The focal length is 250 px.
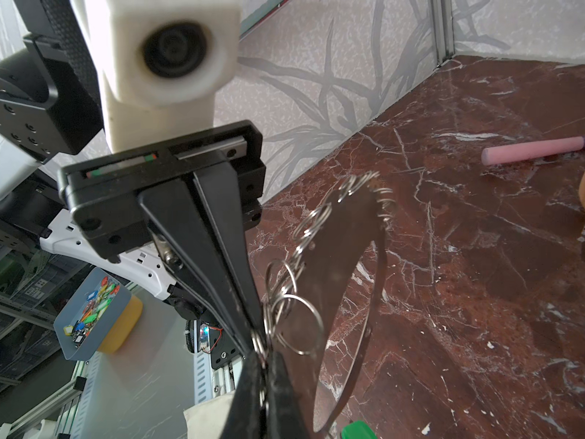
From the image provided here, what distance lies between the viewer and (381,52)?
26.29 inches

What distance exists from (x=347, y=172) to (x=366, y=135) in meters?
0.117

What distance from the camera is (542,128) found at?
1.450 feet

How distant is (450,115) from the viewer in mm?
550

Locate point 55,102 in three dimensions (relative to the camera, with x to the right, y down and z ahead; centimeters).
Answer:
(-15.4, -7.1, 14.1)

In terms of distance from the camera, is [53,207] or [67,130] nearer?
[67,130]

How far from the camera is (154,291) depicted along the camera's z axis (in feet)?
1.241

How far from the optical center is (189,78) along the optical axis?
0.238 feet

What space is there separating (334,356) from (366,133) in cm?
49.1

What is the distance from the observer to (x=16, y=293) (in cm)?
175.8

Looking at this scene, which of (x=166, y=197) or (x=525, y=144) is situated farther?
(x=525, y=144)

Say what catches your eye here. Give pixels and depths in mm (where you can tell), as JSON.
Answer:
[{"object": "keyring", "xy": [337, 261]}, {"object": "pink stick", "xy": [535, 148], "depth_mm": 403}]

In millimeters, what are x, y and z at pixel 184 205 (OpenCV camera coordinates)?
(-48, -6, 104)

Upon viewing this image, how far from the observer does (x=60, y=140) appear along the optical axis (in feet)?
0.502

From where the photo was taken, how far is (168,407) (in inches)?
17.24

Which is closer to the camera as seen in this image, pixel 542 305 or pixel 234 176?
pixel 234 176

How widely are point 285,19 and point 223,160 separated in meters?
0.585

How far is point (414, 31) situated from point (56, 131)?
2.604 ft
